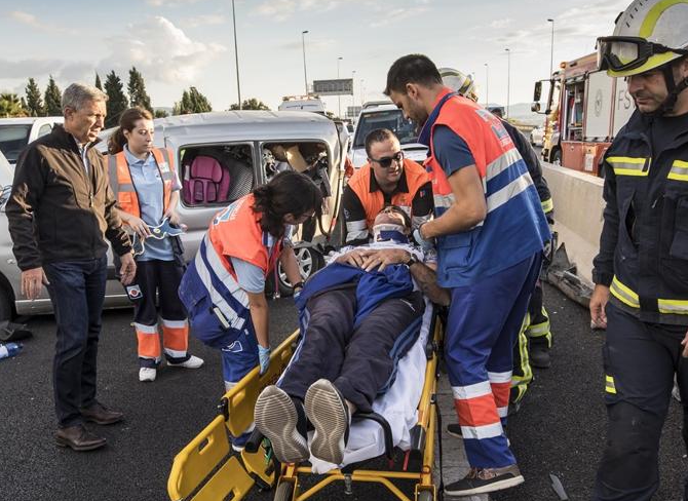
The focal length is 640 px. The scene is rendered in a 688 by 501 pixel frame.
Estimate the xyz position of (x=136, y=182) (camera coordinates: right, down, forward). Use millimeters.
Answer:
(-1576, -528, 5242)

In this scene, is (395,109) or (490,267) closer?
(490,267)

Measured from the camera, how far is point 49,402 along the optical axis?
4699 mm

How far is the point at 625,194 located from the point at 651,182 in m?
0.13

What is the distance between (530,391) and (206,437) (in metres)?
2.23

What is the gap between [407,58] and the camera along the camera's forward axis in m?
3.22

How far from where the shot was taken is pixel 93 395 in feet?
14.0

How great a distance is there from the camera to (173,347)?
17.0 ft

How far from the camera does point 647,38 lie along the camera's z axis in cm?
215

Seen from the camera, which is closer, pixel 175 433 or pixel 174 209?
pixel 175 433

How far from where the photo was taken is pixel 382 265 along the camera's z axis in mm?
3328

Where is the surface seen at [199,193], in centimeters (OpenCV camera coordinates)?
(-148, -60, 705)

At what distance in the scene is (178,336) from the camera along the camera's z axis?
5.16 m

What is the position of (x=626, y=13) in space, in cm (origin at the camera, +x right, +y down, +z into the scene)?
(106, -89, 226)

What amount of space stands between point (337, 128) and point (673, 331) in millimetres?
5920

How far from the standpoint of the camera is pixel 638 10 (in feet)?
7.31

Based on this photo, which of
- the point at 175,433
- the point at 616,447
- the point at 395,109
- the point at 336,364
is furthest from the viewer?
the point at 395,109

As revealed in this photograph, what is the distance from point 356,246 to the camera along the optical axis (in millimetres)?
3708

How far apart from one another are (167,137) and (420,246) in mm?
4020

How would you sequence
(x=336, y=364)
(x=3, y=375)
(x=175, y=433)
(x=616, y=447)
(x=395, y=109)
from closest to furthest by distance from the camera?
(x=616, y=447) < (x=336, y=364) < (x=175, y=433) < (x=3, y=375) < (x=395, y=109)

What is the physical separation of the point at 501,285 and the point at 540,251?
10.8 inches

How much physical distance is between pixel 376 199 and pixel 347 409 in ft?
6.69

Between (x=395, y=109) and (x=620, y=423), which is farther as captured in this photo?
(x=395, y=109)
